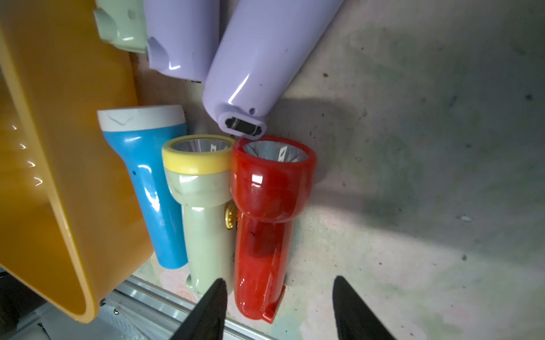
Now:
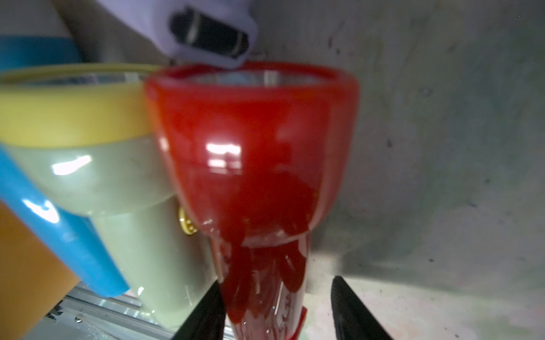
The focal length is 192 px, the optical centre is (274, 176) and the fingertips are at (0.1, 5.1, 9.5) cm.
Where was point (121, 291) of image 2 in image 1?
[178, 264]
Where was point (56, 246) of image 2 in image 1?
[152, 228]
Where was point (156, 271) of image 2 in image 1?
[207, 246]
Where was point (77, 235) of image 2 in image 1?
[166, 222]
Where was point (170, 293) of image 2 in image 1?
[212, 261]
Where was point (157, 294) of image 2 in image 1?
[205, 261]
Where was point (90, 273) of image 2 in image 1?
[164, 249]
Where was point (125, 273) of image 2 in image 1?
[188, 247]
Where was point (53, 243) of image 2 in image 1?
[151, 226]
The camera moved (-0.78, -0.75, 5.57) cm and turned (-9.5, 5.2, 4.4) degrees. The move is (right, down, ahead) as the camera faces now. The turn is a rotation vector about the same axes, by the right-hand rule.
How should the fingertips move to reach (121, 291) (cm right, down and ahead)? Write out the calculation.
Same point in image 1: (178, 264)
Lens distortion: small
With the camera's turn undone = (178, 264) rotated by (9.5, -5.2, -4.4) degrees = (168, 239)
Shift in y = 239 − 291 = -52 px
Pixels from centre = 239 − 176 = 63 px
Depth = (focal length × move down − pixels from centre × move ahead) ÷ shift = (192 × (-0.75) − 63 × 5.57) ÷ (-52) = (-144 − 350.91) ÷ (-52) = -494.91 ÷ (-52) = 9.5 cm
Right of the camera ≈ -7.6 cm
Down from the camera ≈ 5.4 cm
From the fingertips = (right, down, depth) − fingertips = (-7.6, 5.4, 9.5) − (0.1, 5.1, 9.5) = (-7.7, 0.3, 0.0) cm
Between the fingers? no
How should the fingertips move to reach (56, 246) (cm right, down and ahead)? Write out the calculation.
Same point in image 1: (152, 228)
Lens distortion: small
With the camera's turn undone = (152, 228) rotated by (9.5, -5.2, -4.4) degrees = (134, 207)
Shift in x = 134 − 56 = 78 px
Pixels from centre = 134 − 274 = -140 px
Depth = (focal length × move right − pixels from centre × move ahead) ÷ shift = (192 × (-0.78) − (-140) × 5.57) ÷ 78 = (-149.76 − (-779.8)) ÷ 78 = 630.04 ÷ 78 = 8.1 cm
Right of the camera = (x − centre x) × depth ÷ focal length = (56 − 274) × 8.1 ÷ 192 = -9.2 cm
Down from the camera = (y − centre y) × depth ÷ focal length = (246 − 176) × 8.1 ÷ 192 = 3.0 cm
From the fingertips = (right, down, depth) − fingertips = (-9.2, 3.0, 8.1) − (0.1, 5.1, 9.5) = (-9.3, -2.1, -1.4) cm
Between the fingers? no
